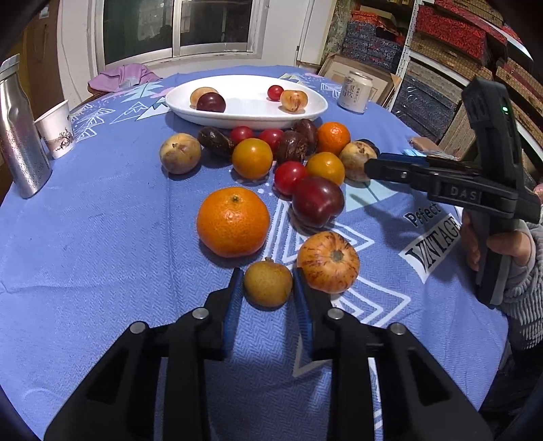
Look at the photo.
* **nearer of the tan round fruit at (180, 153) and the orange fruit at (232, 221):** orange fruit
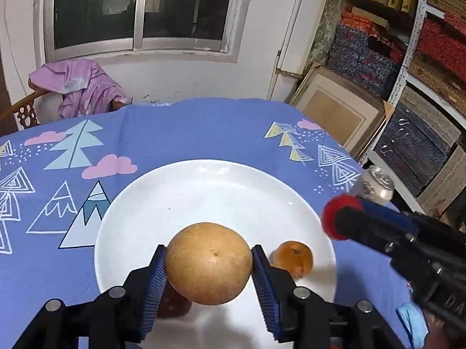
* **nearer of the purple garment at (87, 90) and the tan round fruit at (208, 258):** tan round fruit
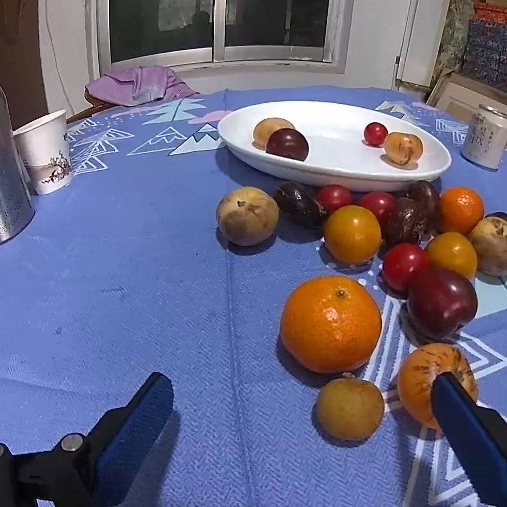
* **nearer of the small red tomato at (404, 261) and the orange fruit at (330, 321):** orange fruit
